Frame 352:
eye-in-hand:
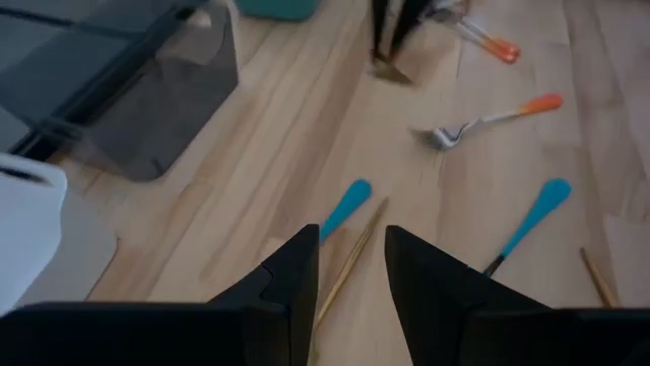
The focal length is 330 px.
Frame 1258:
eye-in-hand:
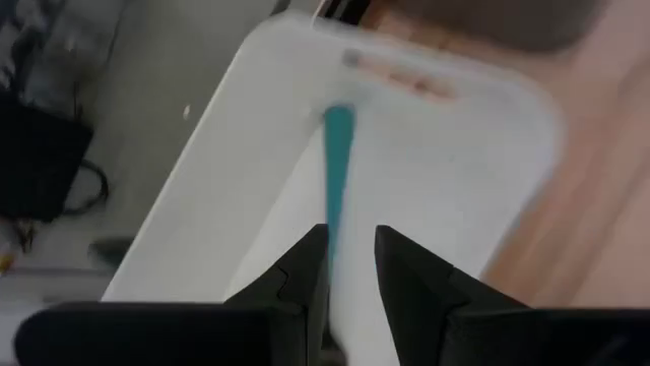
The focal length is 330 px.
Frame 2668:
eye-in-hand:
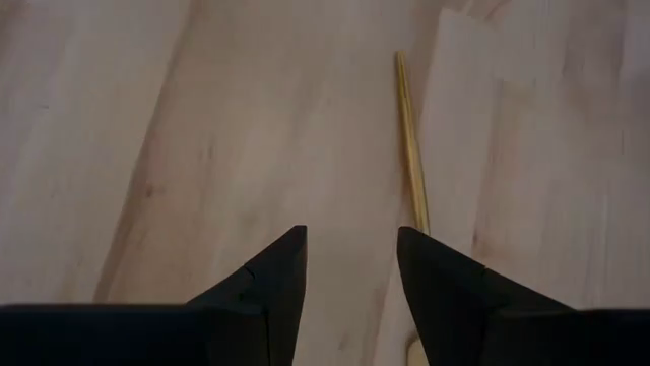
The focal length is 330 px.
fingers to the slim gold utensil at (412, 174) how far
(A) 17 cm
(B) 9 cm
B
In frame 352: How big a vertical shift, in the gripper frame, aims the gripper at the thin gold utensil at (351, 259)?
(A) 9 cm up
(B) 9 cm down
B
